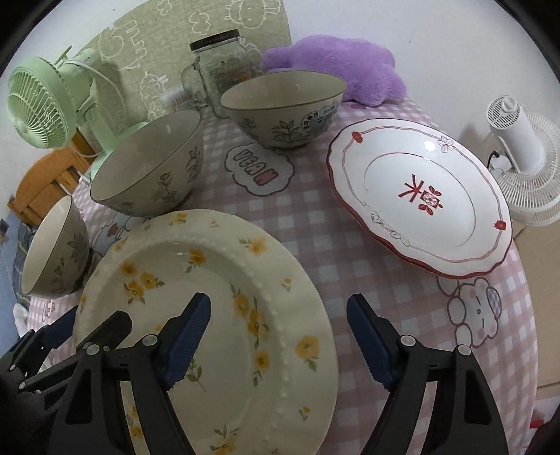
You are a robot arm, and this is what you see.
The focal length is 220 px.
<question>Which one is closer up, pixel (370, 70) or pixel (363, 324)?
a) pixel (370, 70) b) pixel (363, 324)</question>
<answer>b)</answer>
<question>What depth does the camera see pixel (282, 323) at?
a) 7 in b) 4 in c) 11 in</question>
<answer>b)</answer>
<question>Of pixel (225, 156) and pixel (352, 264), which one is farther from the camera?
a) pixel (352, 264) b) pixel (225, 156)</question>
<answer>b)</answer>
<question>Relative to the camera, is pixel (458, 255) farther off than pixel (197, 98)?
a) No b) Yes</question>
<answer>a)</answer>
<question>Give the 3D distance separating pixel (458, 255) and pixel (363, 324). (in inches) Round it.</question>
<answer>4 in.</answer>
<question>Work out how far pixel (197, 98) is from pixel (282, 323).
a) 13 in b) 6 in</question>
<answer>a)</answer>
